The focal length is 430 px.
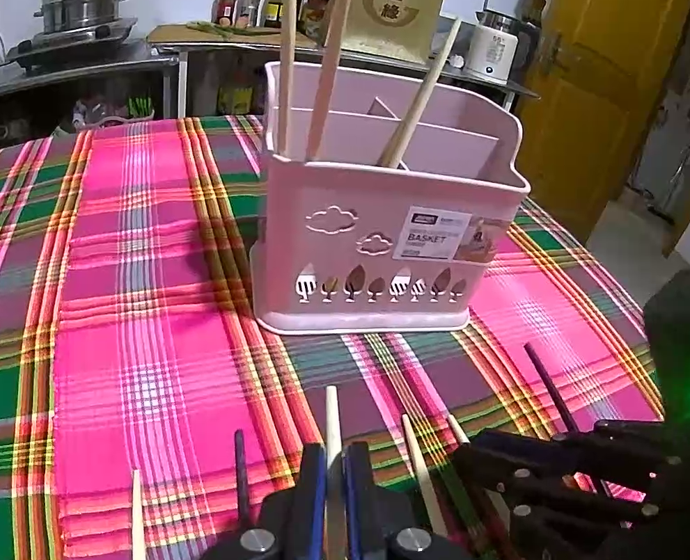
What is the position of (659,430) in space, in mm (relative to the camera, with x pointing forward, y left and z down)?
(160, -157, 67)

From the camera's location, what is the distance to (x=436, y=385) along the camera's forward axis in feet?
0.80

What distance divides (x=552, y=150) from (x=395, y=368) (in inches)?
63.57

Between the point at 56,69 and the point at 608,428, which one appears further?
the point at 56,69

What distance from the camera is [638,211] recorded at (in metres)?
3.03

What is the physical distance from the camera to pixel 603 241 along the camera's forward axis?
2246mm

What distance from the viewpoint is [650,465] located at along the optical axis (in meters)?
0.14

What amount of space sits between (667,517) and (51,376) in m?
0.29

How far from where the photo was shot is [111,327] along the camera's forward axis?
22.9 cm

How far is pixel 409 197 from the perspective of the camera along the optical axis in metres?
0.21

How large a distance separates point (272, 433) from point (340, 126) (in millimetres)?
165

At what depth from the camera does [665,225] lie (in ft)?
10.07

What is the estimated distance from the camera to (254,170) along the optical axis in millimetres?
416

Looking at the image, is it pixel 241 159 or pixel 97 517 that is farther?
pixel 241 159

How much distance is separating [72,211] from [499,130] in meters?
0.34

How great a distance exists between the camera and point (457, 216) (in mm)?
227

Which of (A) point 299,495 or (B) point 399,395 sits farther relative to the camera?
(B) point 399,395

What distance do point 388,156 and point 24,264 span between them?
0.874 ft

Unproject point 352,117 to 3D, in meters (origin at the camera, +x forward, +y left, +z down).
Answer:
(0.224, -0.005, -0.090)

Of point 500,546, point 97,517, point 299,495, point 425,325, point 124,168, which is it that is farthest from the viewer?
point 124,168

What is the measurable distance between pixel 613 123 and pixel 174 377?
6.523 feet

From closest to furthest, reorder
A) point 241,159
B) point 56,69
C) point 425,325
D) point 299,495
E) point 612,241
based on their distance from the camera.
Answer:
point 299,495 < point 425,325 < point 241,159 < point 56,69 < point 612,241

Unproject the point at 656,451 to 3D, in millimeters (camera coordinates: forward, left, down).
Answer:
(143, -142, 70)
